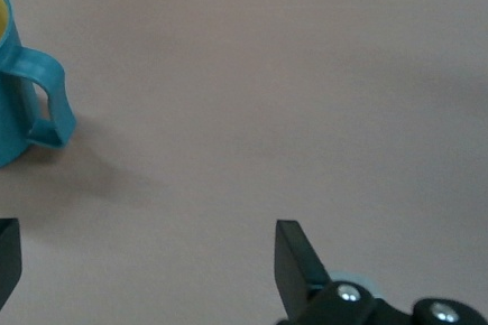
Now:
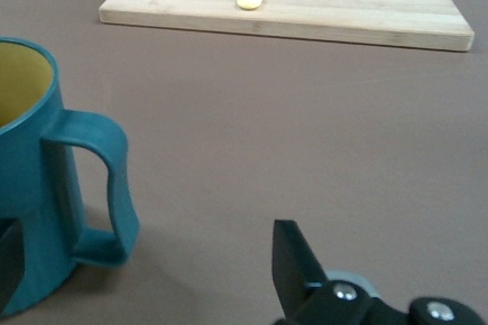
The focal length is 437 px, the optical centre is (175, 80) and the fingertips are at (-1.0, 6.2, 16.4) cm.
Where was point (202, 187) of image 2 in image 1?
[132, 91]
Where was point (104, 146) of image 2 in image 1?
[45, 79]
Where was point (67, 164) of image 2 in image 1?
[21, 81]
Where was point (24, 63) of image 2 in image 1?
out of view
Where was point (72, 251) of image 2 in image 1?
[26, 135]
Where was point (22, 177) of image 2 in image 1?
out of view
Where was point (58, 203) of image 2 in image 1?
[14, 107]
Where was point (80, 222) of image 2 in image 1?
[33, 114]
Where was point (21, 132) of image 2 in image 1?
out of view
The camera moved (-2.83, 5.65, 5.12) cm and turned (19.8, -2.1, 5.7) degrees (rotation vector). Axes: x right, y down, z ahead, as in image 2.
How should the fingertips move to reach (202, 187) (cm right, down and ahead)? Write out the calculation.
In image 1: (132, 91)
Lens distortion: small
With the camera's turn undone = (132, 91) rotated by (-19.8, 2.1, -5.7) degrees = (155, 253)
Shift in y = 253 − 187 = 66 px
Pixels from centre = 253 − 80 = 173 px
Depth = (focal length × move down − pixels from centre × move ahead) ÷ shift = (437 × 5.65 − 173 × 5.12) ÷ 66 = (2469.05 − 885.76) ÷ 66 = 1583.29 ÷ 66 = 24.0 cm
Right of the camera = (x − centre x) × depth ÷ focal length = (202 − 175) × 24.0 ÷ 437 = 1.5 cm
Down from the camera = (y − centre y) × depth ÷ focal length = (187 − 80) × 24.0 ÷ 437 = 5.9 cm
Offset = (right, down, depth) − fingertips = (1.5, 5.9, 24.0) − (-1.0, 6.2, 16.4) = (2.5, -0.3, 7.6) cm
Between the fingers? no
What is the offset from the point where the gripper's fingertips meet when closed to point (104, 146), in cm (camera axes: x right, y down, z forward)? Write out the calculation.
In image 1: (45, 79)
Lens distortion: small
With the camera's turn undone = (45, 79) rotated by (-19.8, 2.1, -5.7) degrees = (63, 248)
Shift in y = 248 − 146 = 102 px
Pixels from centre = 248 − 80 = 168 px
Depth = (focal length × move down − pixels from centre × move ahead) ÷ shift = (437 × 5.65 − 168 × 5.12) ÷ 102 = (2469.05 − 860.16) ÷ 102 = 1608.89 ÷ 102 = 15.8 cm
Right of the camera = (x − centre x) × depth ÷ focal length = (104 − 175) × 15.8 ÷ 437 = -2.6 cm
Down from the camera = (y − centre y) × depth ÷ focal length = (146 − 80) × 15.8 ÷ 437 = 2.4 cm
Offset = (right, down, depth) − fingertips = (-2.6, 2.4, 15.8) − (-1.0, 6.2, 16.4) = (-1.6, -3.8, -0.6) cm
Between the fingers? no
